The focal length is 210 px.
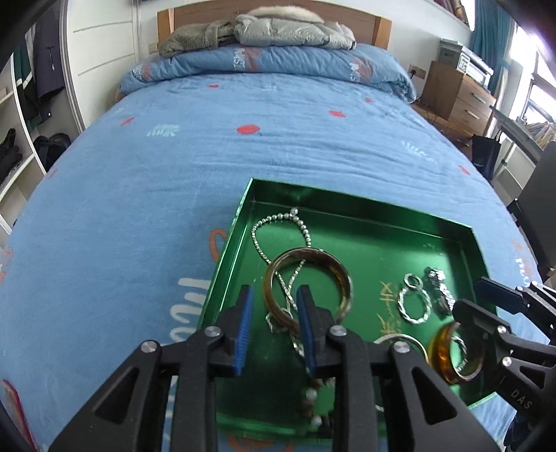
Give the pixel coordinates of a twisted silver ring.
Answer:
(414,305)

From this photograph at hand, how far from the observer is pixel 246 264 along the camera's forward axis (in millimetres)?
190

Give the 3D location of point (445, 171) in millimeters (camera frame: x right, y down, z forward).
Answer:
(396, -147, 363)

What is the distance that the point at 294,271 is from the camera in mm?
188

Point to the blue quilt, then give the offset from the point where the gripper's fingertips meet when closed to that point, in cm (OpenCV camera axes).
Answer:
(173, 173), offset (-14.3, -12.0, 13.8)

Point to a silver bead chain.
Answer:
(278, 219)

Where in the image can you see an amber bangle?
(439, 351)

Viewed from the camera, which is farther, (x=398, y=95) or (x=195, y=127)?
(x=398, y=95)

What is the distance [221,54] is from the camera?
68.4 centimetres

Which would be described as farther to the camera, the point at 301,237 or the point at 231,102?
the point at 231,102

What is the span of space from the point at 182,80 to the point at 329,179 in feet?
2.892

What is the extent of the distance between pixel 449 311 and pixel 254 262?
0.687ft

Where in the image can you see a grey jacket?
[284,27]

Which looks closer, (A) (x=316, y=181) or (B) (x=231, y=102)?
(A) (x=316, y=181)

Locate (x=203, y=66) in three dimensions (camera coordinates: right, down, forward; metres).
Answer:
(-0.331, -0.772, 0.719)

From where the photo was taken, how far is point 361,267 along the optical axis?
19.5 cm

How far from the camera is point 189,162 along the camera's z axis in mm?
286

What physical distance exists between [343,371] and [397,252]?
190 mm

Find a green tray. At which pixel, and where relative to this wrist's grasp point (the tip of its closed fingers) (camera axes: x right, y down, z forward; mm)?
[361, 209], offset (95, -62, 89)

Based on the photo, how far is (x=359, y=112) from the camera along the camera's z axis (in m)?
0.501

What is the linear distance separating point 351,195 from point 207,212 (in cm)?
15.5

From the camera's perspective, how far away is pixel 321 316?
0.295 ft

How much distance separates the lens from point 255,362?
0.455 ft
